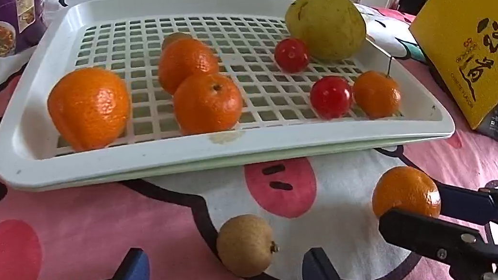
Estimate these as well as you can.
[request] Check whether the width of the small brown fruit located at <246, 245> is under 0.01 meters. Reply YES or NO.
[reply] NO.
